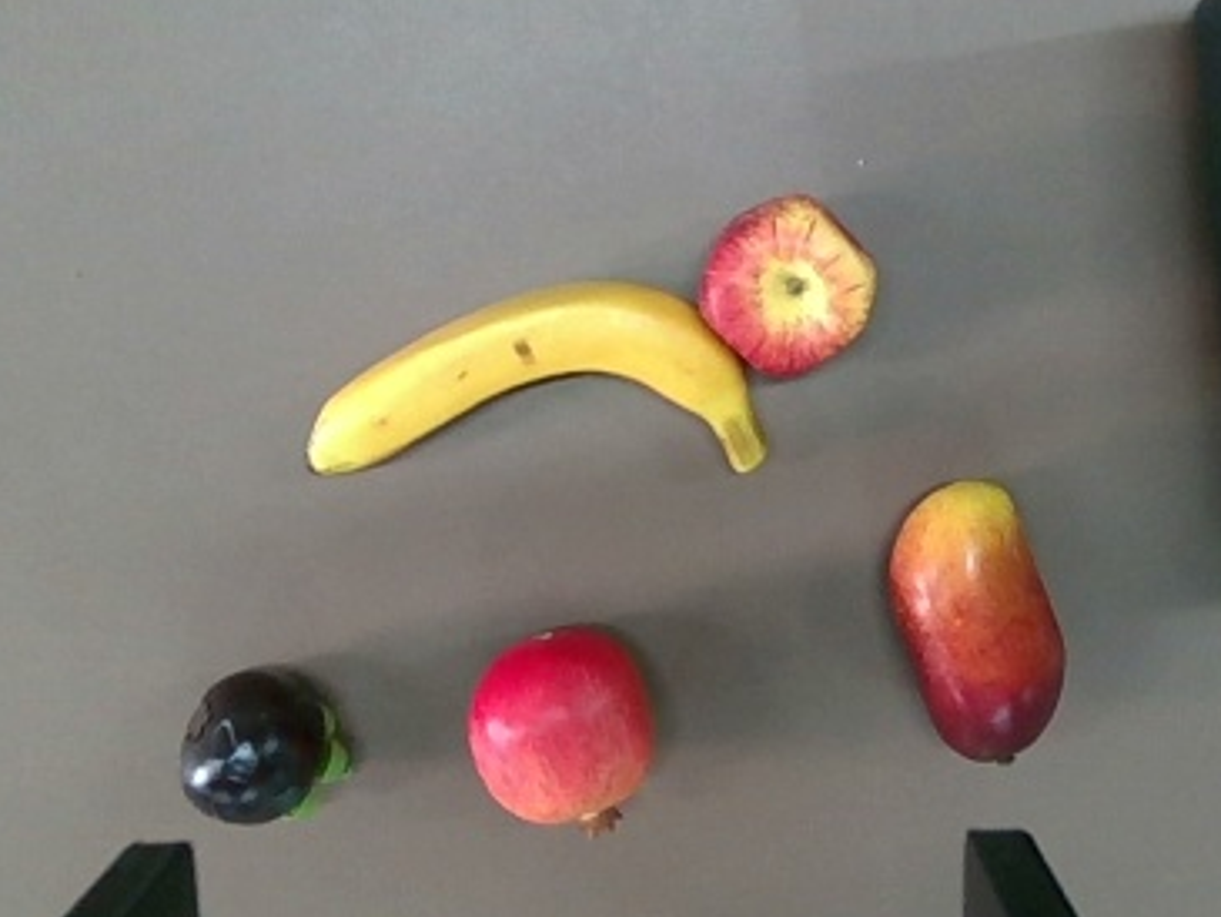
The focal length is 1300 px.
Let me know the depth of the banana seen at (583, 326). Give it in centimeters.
That's 51.9 cm.
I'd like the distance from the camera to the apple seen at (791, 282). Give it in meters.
I'd say 0.495 m.
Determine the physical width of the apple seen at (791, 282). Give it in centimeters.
I'd put it at 6.4 cm.
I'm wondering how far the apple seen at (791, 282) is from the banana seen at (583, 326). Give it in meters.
roughly 0.086 m
